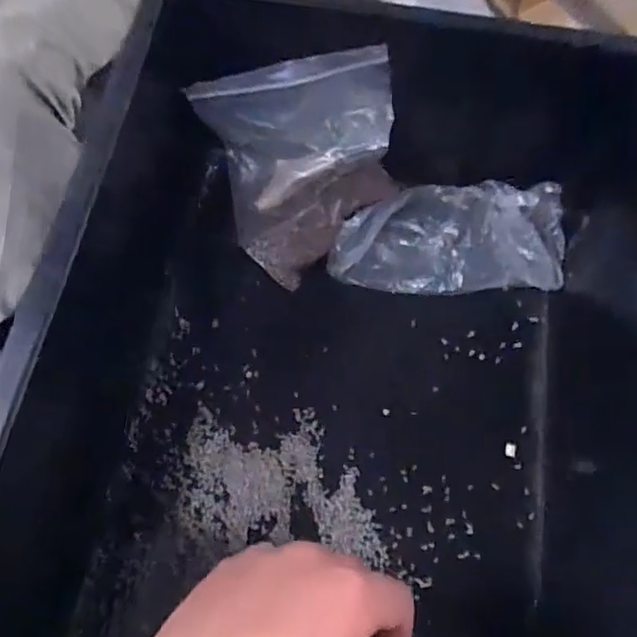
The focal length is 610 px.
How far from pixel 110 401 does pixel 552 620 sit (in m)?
0.346

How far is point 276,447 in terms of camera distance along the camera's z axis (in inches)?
17.91

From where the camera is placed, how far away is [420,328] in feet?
1.604

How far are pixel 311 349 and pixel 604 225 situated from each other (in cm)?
24.2

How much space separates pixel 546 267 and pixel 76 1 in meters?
0.474

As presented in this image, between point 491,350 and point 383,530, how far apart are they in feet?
0.540

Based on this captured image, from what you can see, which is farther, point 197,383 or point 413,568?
point 197,383

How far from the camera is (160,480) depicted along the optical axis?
44.3 centimetres

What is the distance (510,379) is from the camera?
479 mm

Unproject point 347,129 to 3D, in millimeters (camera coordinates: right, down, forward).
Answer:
(22, -144, 463)

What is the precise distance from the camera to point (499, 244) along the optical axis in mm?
511

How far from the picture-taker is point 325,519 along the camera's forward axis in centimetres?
43.6

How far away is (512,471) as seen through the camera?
45.3 centimetres

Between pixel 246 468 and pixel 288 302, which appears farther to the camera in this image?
pixel 288 302

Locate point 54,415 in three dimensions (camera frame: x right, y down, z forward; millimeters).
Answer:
(-191, 70, 439)

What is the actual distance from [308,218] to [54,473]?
0.899ft

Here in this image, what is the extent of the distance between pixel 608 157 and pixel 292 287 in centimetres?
25.7

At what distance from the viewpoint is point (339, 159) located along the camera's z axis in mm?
452

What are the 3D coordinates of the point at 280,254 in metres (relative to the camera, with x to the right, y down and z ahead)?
(-0.031, -0.054, 0.506)

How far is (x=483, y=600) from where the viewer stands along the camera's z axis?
1.375 feet
